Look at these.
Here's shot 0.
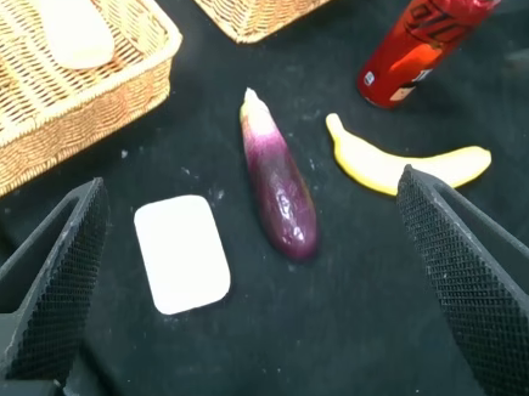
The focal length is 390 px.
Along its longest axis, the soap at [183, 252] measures 86 millimetres.
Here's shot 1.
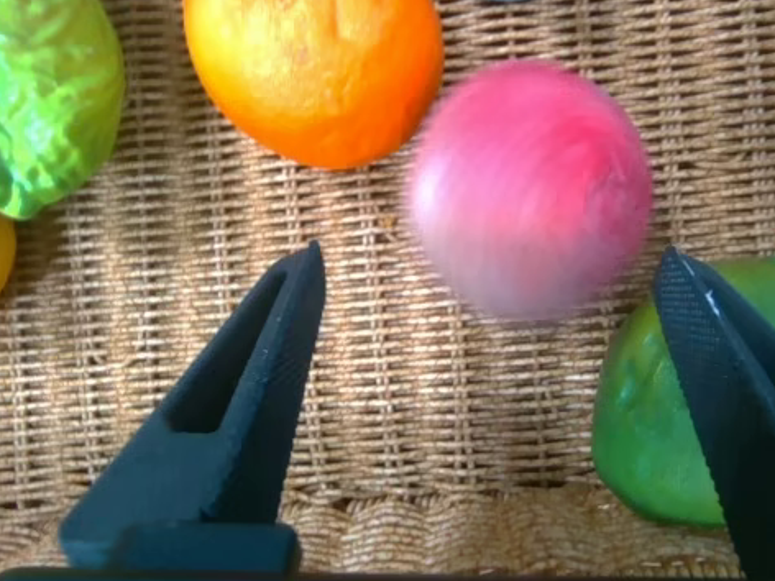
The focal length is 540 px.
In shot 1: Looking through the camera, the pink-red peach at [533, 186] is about 135 millimetres away.
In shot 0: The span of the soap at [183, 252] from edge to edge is 61 millimetres.
